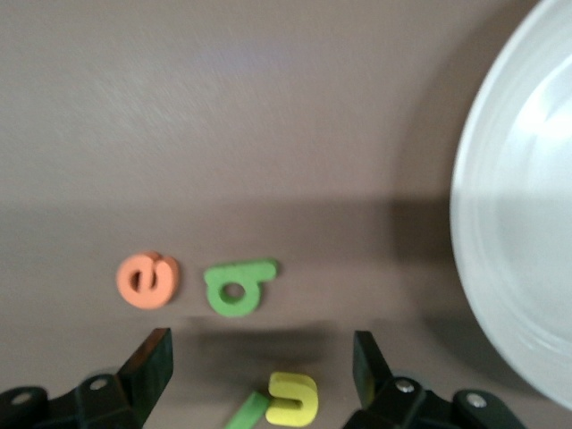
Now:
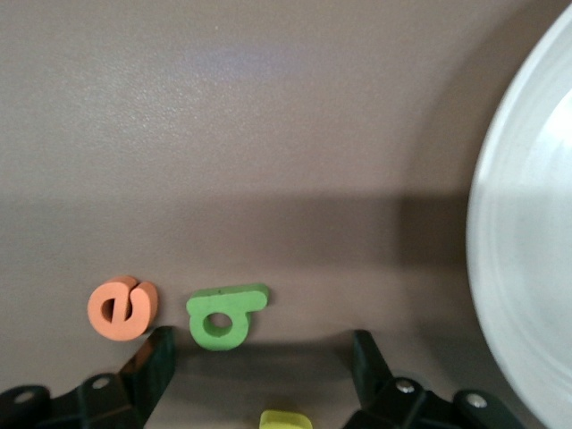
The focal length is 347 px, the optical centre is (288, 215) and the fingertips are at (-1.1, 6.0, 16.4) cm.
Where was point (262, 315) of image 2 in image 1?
[271, 285]
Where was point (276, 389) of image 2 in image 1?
[284, 354]
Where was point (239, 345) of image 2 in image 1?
[252, 311]
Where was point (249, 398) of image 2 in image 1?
[260, 362]
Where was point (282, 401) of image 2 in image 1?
[290, 364]
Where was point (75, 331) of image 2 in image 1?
[105, 302]
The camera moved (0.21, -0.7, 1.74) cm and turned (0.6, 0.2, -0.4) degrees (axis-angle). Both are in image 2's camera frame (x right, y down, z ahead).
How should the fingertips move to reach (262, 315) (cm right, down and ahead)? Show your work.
Match in image 1: (271, 285)
Lens distortion: small
With the camera's turn undone = (271, 285) rotated by (-0.6, -0.2, 0.4) degrees = (269, 289)
Shift in y = 289 - 315 = -26 px
Pixels from centre = 289 - 215 = 74 px
Depth = (focal length * move down - pixels from centre * move ahead) / shift = (347 * (-0.7) - 74 * 1.74) / (-26) = (-242.9 - 128.76) / (-26) = -371.66 / (-26) = 14.3 cm
Right of the camera = (x - centre x) * depth / focal length = (262 - 288) * 14.3 / 347 = -1.1 cm
Down from the camera = (y - centre y) * depth / focal length = (315 - 215) * 14.3 / 347 = 4.1 cm
Offset = (right, down, depth) - fingertips = (-1.1, 4.1, 14.3) - (-1.1, 6.0, 16.4) = (0.0, -1.9, -2.1) cm
Between the fingers? no
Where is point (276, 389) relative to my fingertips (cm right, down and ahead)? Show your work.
Match in image 1: (284, 354)
Lens distortion: small
With the camera's turn undone = (284, 354) rotated by (-0.6, -0.2, 0.4) degrees = (282, 358)
Shift in y = 358 - 389 = -31 px
Pixels from centre = 358 - 215 = 143 px
Depth = (focal length * move down - pixels from centre * move ahead) / shift = (347 * (-0.7) - 143 * 1.74) / (-31) = (-242.9 - 248.82) / (-31) = -491.72 / (-31) = 15.9 cm
Right of the camera = (x - centre x) * depth / focal length = (276 - 288) * 15.9 / 347 = -0.5 cm
Down from the camera = (y - centre y) * depth / focal length = (389 - 215) * 15.9 / 347 = 8.0 cm
Offset = (right, down, depth) - fingertips = (-0.5, 8.0, 15.9) - (-1.1, 6.0, 16.4) = (0.6, 2.0, -0.5) cm
Between the fingers? no
